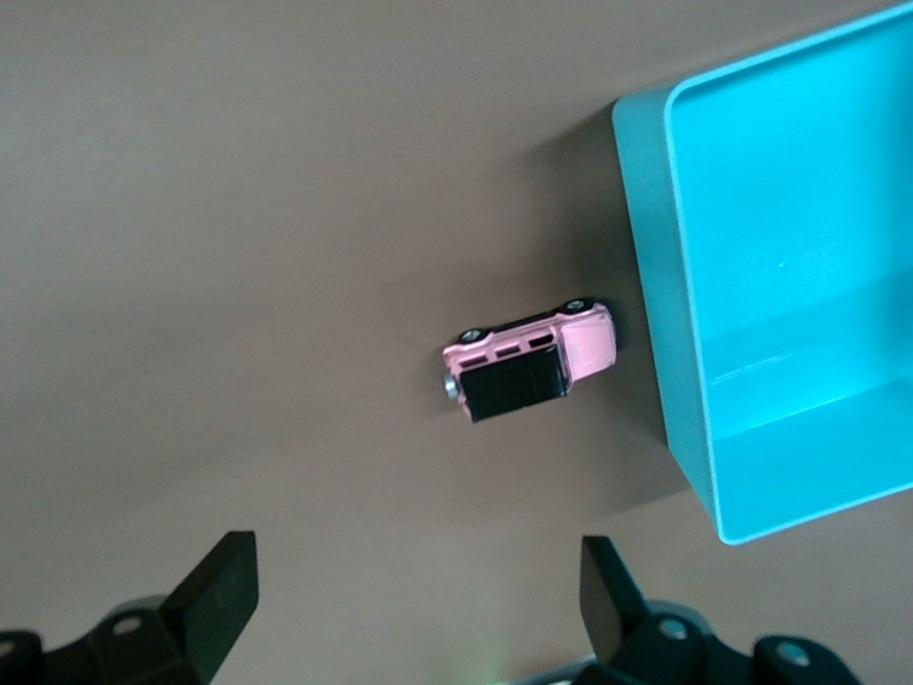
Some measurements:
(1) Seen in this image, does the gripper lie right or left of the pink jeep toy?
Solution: left
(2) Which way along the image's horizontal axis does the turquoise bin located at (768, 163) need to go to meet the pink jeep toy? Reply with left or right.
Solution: left
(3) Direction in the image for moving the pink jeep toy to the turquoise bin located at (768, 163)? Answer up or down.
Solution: up
